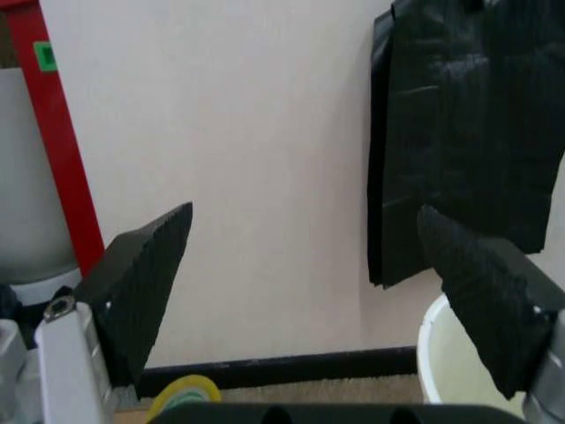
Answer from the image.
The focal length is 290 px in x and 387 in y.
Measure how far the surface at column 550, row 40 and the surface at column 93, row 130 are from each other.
Straight line: 657 millimetres.
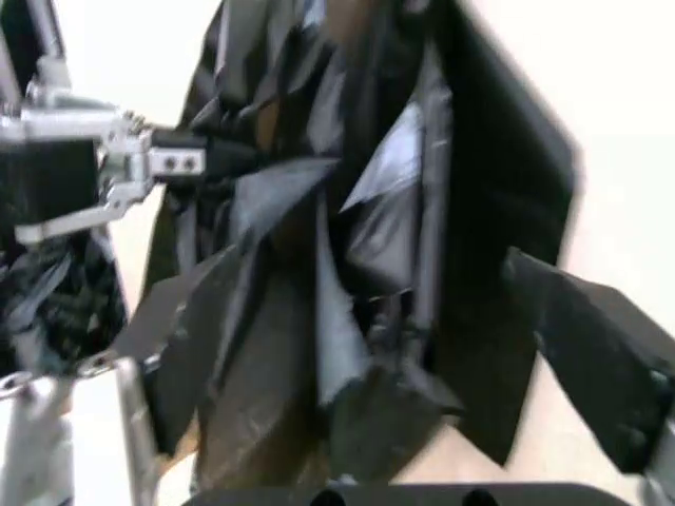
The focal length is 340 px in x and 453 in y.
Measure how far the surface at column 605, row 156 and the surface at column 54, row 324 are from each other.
Straight line: 1059 millimetres.
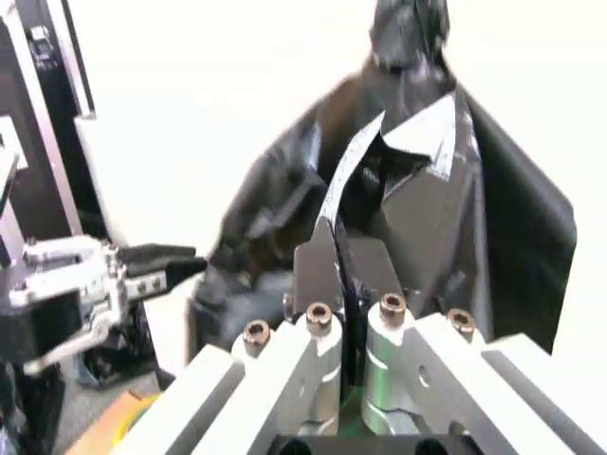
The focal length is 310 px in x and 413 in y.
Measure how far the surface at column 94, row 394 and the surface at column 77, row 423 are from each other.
Straight line: 65 millimetres.
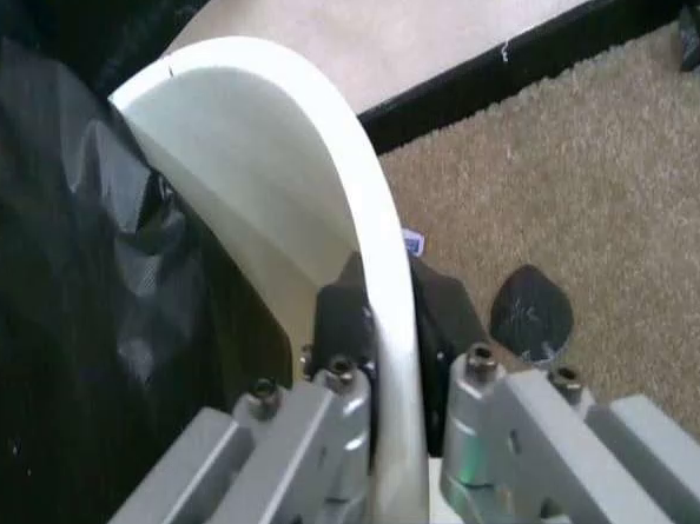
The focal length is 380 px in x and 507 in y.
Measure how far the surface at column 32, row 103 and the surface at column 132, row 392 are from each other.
Straight line: 108 millimetres.
